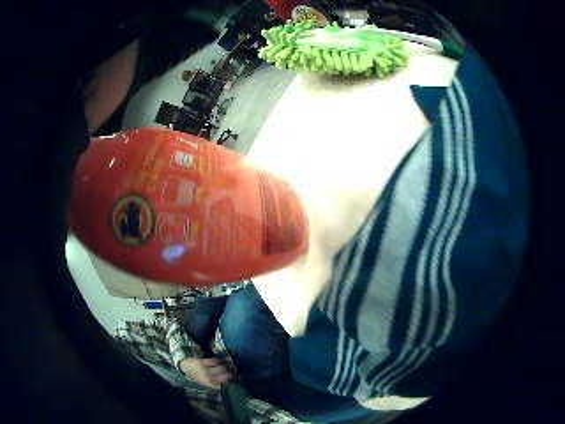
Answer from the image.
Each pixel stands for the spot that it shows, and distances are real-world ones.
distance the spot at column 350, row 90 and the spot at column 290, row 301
0.229 meters or so.
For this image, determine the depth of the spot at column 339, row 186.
It's about 0.103 meters away.
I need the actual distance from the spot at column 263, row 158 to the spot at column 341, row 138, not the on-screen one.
Straight line: 0.113 meters.
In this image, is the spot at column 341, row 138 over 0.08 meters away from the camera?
Yes.
